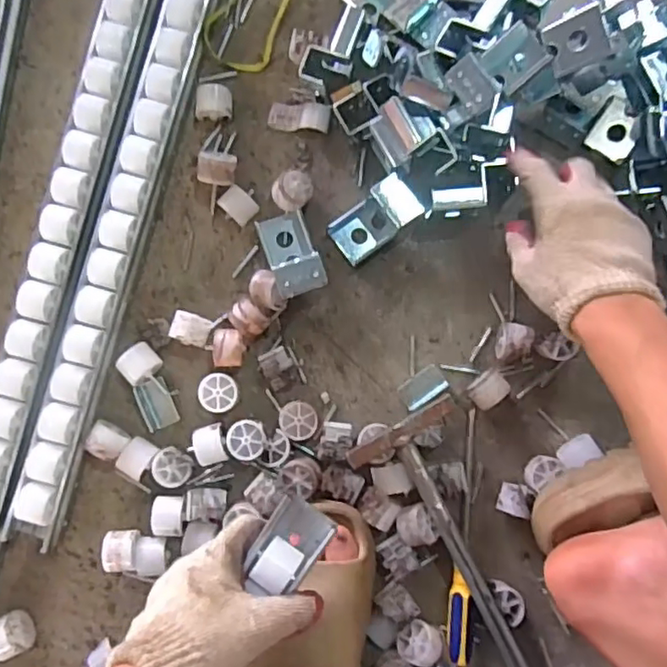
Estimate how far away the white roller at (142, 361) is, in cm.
56.3
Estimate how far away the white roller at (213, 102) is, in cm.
59.0
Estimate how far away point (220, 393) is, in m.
0.55
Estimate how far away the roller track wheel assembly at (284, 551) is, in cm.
44.7
